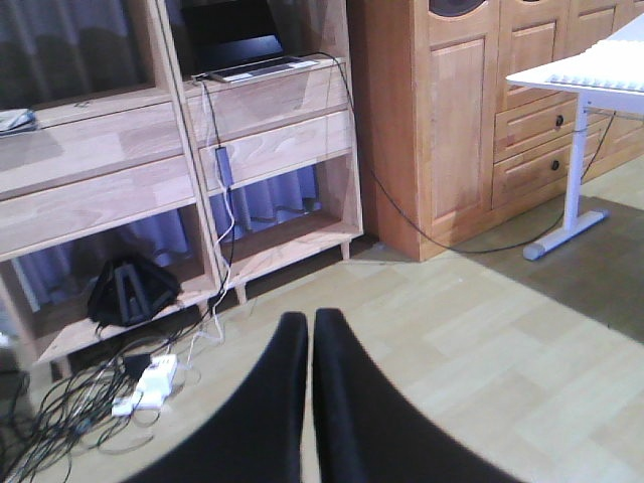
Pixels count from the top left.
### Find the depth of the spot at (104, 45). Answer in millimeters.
1597 mm

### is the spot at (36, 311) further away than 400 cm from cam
no

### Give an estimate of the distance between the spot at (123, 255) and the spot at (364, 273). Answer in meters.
0.860 m

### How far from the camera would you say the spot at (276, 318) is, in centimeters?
169.1 cm

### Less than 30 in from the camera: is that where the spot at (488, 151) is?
no

